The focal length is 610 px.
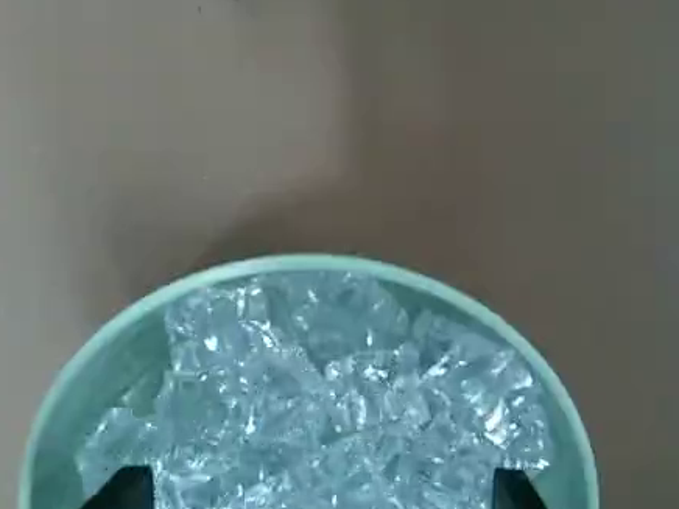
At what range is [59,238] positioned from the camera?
17.8cm

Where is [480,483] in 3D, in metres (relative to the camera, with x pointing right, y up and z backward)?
(0.038, -0.062, -0.159)

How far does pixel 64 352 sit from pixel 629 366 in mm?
176

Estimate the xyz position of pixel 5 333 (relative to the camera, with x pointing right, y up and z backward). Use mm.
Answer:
(-101, -24, -183)

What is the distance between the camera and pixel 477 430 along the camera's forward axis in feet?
0.512

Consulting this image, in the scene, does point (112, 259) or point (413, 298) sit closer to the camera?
point (413, 298)

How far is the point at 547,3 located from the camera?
0.165m

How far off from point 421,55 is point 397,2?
1.5cm

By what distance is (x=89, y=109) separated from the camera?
0.560ft

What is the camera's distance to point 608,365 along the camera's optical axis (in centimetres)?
18.6

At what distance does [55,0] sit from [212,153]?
2.22 inches

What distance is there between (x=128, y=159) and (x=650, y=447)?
186 mm

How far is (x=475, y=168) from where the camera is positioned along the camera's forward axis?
0.174 m

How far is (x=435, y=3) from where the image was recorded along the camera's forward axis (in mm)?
165

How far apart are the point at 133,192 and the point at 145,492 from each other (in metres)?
0.083

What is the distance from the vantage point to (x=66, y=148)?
173 millimetres

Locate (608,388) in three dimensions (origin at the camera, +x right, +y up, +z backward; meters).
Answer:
(0.086, -0.043, -0.188)

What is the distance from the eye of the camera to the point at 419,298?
0.153 meters

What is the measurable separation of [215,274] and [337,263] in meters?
0.028

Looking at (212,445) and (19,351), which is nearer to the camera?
(212,445)

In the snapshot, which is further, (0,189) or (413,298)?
(0,189)
